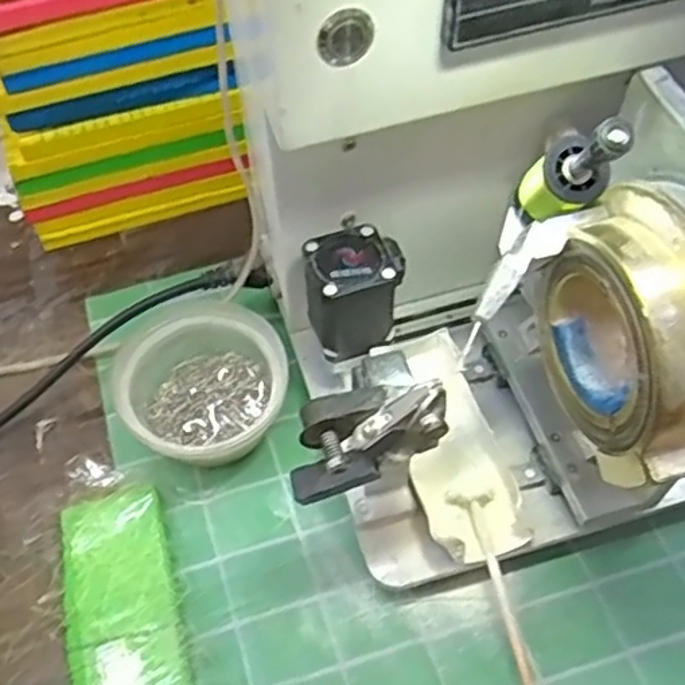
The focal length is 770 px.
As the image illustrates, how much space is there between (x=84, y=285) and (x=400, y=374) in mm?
294

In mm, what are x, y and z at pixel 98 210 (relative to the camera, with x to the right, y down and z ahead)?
(-173, -92, 547)

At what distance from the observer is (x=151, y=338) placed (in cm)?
44.6

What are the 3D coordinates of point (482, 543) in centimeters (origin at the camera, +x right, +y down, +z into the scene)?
(7.3, 10.6, 39.7)

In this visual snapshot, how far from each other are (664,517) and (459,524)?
0.119 m

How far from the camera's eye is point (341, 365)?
0.438 metres

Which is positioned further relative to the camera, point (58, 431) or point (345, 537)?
point (58, 431)

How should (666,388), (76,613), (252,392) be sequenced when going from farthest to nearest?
(252,392) > (76,613) > (666,388)

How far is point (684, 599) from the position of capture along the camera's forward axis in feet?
1.314

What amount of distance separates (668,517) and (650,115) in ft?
0.733

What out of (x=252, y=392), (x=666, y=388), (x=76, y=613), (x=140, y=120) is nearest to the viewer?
(x=666, y=388)

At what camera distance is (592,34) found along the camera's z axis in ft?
1.079

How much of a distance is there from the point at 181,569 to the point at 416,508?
13.5 centimetres

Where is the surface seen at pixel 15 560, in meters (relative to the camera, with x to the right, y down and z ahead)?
(-0.186, 0.124, 0.419)

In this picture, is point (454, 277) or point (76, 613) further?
point (454, 277)

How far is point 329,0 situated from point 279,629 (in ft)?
0.973

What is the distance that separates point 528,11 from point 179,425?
0.900ft

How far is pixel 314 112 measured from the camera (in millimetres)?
313

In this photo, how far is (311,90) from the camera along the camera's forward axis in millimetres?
306

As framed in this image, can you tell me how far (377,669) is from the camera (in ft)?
1.258

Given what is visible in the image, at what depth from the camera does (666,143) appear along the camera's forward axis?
315mm

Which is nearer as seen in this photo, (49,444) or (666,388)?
(666,388)

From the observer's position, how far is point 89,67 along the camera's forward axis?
0.474 meters
